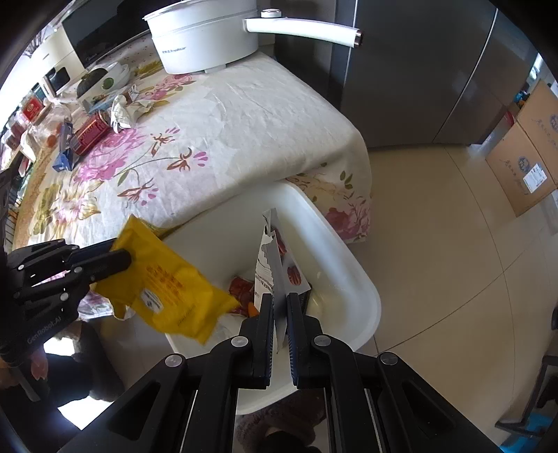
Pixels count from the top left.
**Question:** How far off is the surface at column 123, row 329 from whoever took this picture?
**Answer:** 17.8 inches

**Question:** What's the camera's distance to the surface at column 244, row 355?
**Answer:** 2.9 inches

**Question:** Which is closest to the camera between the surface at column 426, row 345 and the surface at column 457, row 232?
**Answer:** the surface at column 426, row 345

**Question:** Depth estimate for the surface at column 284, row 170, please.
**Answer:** 8.4 inches

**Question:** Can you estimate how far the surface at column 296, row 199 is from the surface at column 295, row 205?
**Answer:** 0.6 inches

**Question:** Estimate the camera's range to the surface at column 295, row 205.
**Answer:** 10.4 inches

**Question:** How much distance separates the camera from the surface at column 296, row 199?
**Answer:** 9.9 inches

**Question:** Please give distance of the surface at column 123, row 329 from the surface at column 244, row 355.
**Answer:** 23.8 inches

